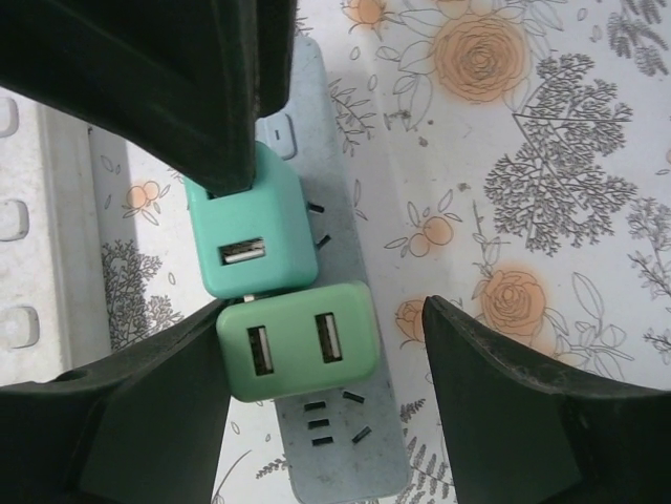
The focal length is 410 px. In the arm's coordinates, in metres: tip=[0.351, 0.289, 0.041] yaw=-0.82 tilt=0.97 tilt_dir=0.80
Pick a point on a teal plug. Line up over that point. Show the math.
Teal plug: at (252, 237)
Going straight down, the gripper lands at: (332, 303)
Offset right in the image ≈ -0.017 m
Offset up in the image ≈ 0.019 m
Image right, in the arm's axes = (cos(yaw), sin(yaw)) = (cos(-0.82), sin(-0.82)) = (0.682, -0.731)
Image up, in the arm's axes = (-sin(yaw), cos(yaw)) = (0.731, 0.682)
Move = offset right · image right + offset up · image up = -0.017 · (0.682, -0.731) + 0.019 · (0.731, 0.682) = (0.002, 0.025) m
New position = tip + move = (0.351, 0.289) + (0.002, 0.025) = (0.353, 0.314) m
Distance to move = √(0.002² + 0.025²) = 0.025 m
Already lined up (within 0.02 m)? 0.025 ≥ 0.02, so no
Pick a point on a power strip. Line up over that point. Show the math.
Power strip: at (346, 463)
Going straight down, the gripper lands at: (332, 303)
Offset right in the image ≈ 0.006 m
Offset up in the image ≈ -0.057 m
Image right, in the arm's axes = (cos(yaw), sin(yaw)) = (cos(-0.82), sin(-0.82)) = (0.682, -0.731)
Image up, in the arm's axes = (-sin(yaw), cos(yaw)) = (0.731, 0.682)
Move = offset right · image right + offset up · image up = 0.006 · (0.682, -0.731) + (-0.057) · (0.731, 0.682) = (-0.038, -0.043) m
New position = tip + move = (0.351, 0.289) + (-0.038, -0.043) = (0.313, 0.246) m
Distance to move = √((-0.038)² + (-0.043)²) = 0.057 m
Already lined up (within 0.02 m)? 0.057 ≥ 0.02, so no
